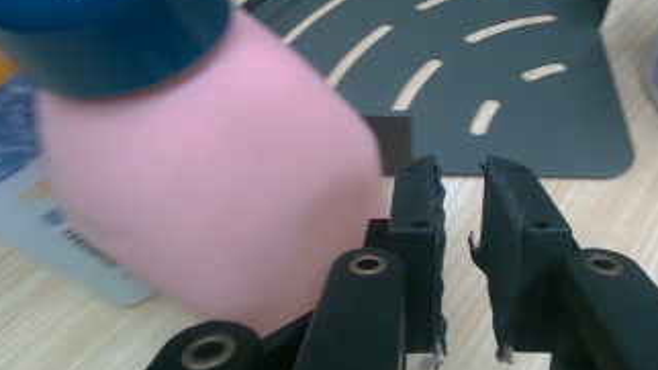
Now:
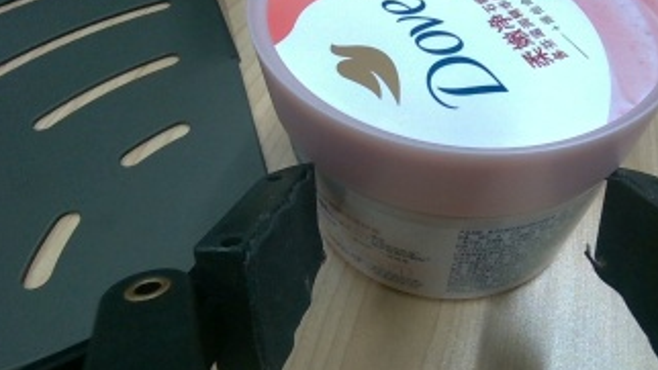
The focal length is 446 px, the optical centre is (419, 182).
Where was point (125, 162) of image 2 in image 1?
[523, 76]
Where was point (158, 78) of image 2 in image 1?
[541, 28]
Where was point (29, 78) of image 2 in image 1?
[458, 7]
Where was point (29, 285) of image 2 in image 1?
[473, 131]
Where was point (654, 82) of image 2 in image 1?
out of view
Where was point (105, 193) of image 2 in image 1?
[513, 92]
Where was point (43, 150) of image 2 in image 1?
[472, 55]
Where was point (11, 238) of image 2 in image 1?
[460, 102]
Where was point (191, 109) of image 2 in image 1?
[565, 54]
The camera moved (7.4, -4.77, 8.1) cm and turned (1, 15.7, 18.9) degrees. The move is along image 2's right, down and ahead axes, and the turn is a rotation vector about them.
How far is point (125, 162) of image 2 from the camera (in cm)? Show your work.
Match in image 1: (523, 76)
Lens distortion: small
With the camera's turn undone = (523, 76) rotated by (-1, -15.7, -18.9) degrees = (363, 78)
Shift in x = 363 - 125 = 238 px
Pixels from centre = 363 - 419 = -56 px
Depth = (focal length * move right - pixels from centre * move ahead) / shift = (446 * 7.4 - (-56) * 8.1) / 238 = (3300.4 - (-453.6)) / 238 = 3754 / 238 = 15.8 cm
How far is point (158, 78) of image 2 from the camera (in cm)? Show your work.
Match in image 1: (541, 28)
Lens distortion: small
With the camera's turn undone = (541, 28) rotated by (-1, -15.7, -18.9) degrees = (365, 29)
Shift in x = 365 - 158 = 207 px
Pixels from centre = 365 - 419 = -54 px
Depth = (focal length * move right - pixels from centre * move ahead) / shift = (446 * 7.4 - (-54) * 8.1) / 207 = (3300.4 - (-437.4)) / 207 = 3737.8 / 207 = 18.1 cm
